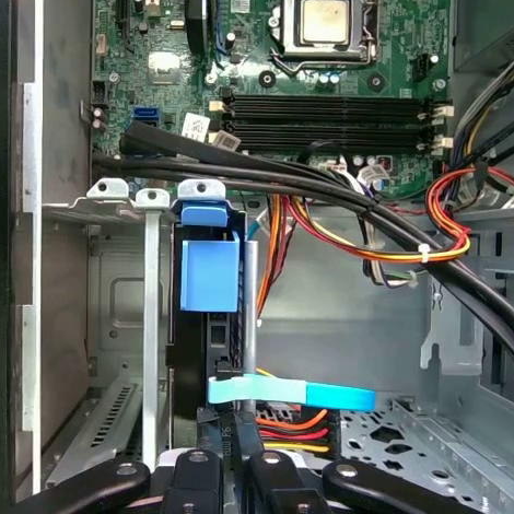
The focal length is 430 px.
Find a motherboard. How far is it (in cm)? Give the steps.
Position in the image: (288, 55)
Edge pixels: (93, 93), (446, 93)
Span in pixels = 446 - 93 = 353 px
Actual span: about 24.3 cm
Depth = focal length * actual span / span in pixels = 430 * 24.3 / 353 = 29.6 cm
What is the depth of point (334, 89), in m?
0.296
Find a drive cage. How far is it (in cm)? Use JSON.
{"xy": [206, 276], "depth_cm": 15.9}
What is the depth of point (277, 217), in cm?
24.3
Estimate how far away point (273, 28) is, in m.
0.295
